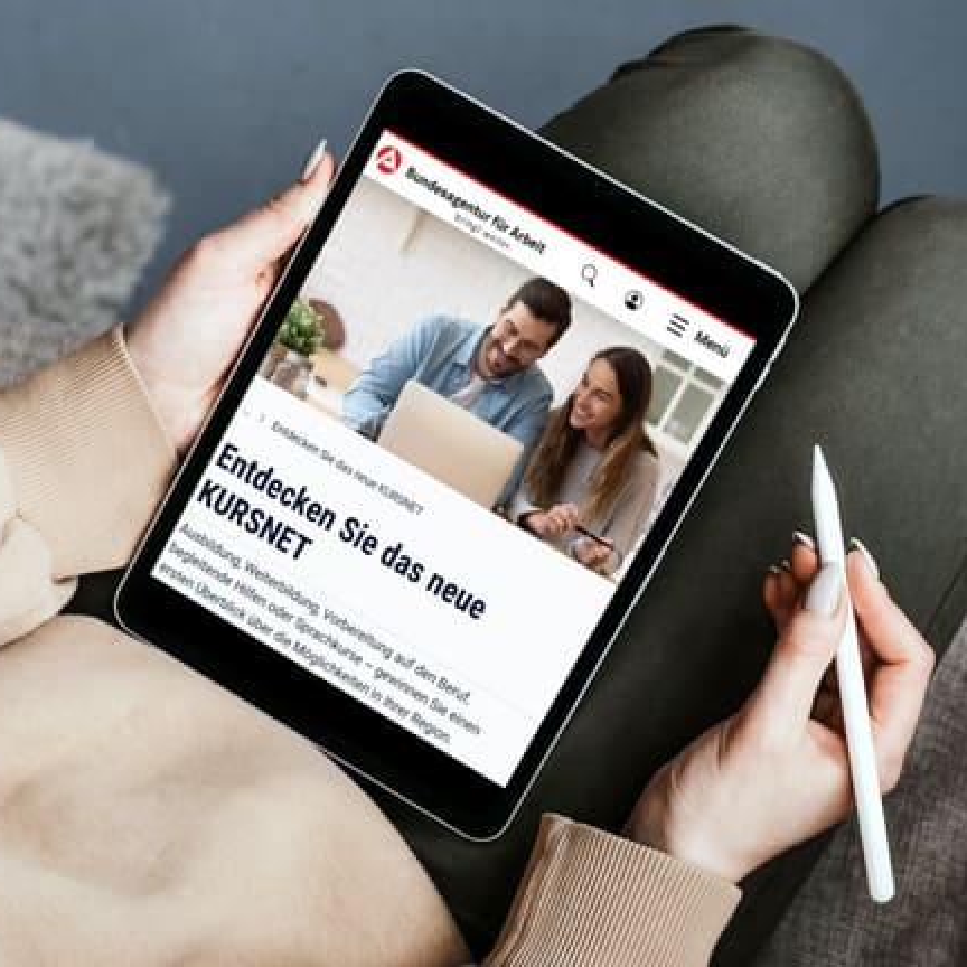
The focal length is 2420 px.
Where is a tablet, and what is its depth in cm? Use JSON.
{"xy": [453, 455], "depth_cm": 91.5}
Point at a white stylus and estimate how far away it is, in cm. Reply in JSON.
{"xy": [851, 692], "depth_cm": 87.7}
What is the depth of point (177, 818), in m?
0.884
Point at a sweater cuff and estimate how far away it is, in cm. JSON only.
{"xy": [83, 453], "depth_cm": 92.1}
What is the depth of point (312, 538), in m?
0.926
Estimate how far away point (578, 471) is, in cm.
91.0
